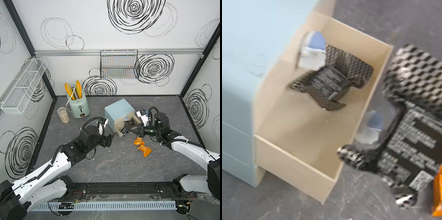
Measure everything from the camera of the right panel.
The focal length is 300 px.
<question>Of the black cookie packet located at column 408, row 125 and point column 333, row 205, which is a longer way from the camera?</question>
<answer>point column 333, row 205</answer>
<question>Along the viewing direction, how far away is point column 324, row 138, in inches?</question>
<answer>~12.0 inches</answer>
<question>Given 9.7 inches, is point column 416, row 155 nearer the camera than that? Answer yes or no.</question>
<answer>yes</answer>
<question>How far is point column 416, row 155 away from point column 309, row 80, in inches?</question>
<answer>~6.7 inches</answer>
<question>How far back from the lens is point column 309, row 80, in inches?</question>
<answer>~12.8 inches</answer>
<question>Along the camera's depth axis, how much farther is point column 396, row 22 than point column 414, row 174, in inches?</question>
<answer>~13.7 inches</answer>
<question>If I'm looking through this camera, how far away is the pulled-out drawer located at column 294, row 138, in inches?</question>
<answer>~11.7 inches</answer>
